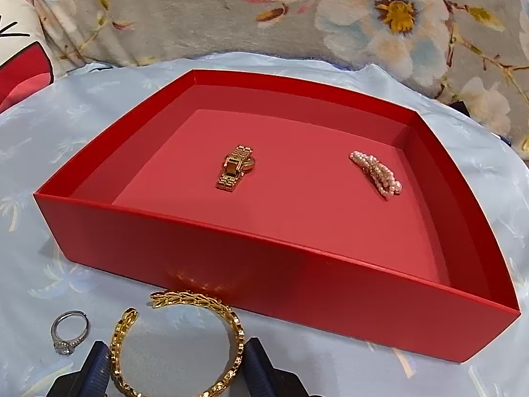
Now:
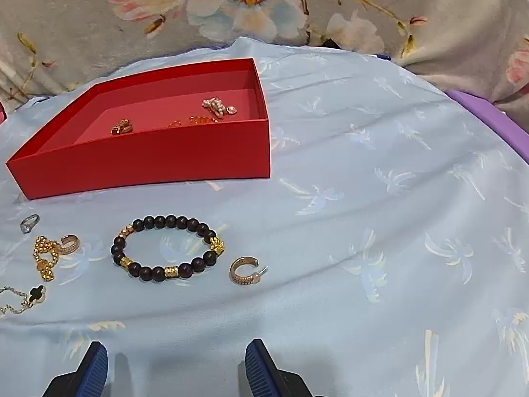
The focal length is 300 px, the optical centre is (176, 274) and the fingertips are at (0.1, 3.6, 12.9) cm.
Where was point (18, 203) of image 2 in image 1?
[48, 257]
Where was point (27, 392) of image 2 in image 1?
out of view
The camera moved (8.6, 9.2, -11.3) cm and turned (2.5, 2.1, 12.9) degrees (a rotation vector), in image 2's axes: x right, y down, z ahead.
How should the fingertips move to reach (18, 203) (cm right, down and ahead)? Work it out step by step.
Same point in image 1: (48, 257)
Lens distortion: too large to triangulate
Depth ≈ 28.1 cm
Right of the camera ≈ -16.9 cm
Down from the camera ≈ -7.5 cm
From the fingertips = (right, down, depth) - fingertips = (-16.9, -7.5, 28.1) - (0.1, 3.6, 12.9) = (-17.0, -11.1, 15.2) cm
Between the fingers? no
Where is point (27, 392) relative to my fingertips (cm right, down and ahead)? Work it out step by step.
Same point in image 1: out of view, so can't triangulate
Depth ≈ 14.2 cm
Right of the camera ≈ -8.3 cm
Down from the camera ≈ 6.6 cm
From the fingertips = (right, down, depth) - fingertips = (-8.3, 6.6, 14.2) - (0.1, 3.6, 12.9) = (-8.4, 3.0, 1.3) cm
Between the fingers? no
